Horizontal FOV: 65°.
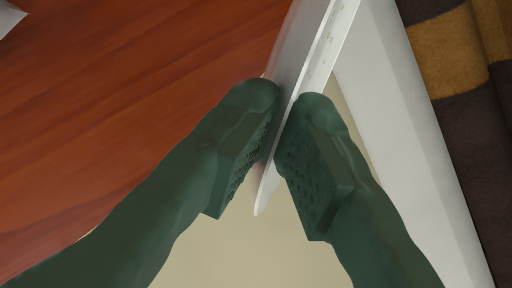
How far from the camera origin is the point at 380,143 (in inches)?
28.57

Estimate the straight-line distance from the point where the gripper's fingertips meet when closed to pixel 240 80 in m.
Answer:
0.371

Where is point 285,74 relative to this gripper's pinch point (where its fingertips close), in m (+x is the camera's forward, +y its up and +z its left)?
(-0.014, 0.013, -0.002)

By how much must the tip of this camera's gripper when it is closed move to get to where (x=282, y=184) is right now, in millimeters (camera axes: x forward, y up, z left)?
(549, -77, -38)

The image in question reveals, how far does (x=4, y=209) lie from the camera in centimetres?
43.2

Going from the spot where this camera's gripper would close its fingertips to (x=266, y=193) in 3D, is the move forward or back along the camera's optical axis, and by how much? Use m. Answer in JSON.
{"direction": "forward", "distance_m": 0.071}

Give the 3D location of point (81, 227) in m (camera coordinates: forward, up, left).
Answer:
(0.462, -0.096, 0.201)

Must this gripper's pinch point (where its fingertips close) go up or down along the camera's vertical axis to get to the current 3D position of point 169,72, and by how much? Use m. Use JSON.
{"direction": "up", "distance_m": 0.075}

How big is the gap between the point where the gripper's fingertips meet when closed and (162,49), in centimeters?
35.9

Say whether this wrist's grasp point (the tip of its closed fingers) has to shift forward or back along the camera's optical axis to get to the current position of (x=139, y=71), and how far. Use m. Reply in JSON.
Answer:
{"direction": "forward", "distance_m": 0.321}

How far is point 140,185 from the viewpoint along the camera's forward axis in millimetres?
83

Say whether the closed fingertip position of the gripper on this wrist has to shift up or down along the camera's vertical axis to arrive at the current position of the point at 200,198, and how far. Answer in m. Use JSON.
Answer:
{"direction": "down", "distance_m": 0.021}

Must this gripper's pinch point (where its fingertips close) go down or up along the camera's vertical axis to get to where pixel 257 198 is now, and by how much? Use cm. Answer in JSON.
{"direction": "down", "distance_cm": 2.7}

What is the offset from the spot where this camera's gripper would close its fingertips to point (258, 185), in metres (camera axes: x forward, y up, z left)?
(0.003, -0.022, 0.006)

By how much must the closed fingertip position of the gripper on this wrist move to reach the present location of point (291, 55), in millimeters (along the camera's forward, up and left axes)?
(-15, 19, -3)

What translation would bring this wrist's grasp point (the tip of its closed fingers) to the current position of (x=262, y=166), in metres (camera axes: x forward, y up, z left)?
(-0.003, -0.015, 0.005)

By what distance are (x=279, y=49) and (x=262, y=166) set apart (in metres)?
0.040

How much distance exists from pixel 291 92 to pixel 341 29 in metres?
0.145

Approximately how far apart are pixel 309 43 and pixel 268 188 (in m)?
0.111

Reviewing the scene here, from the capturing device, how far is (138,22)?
0.447 m
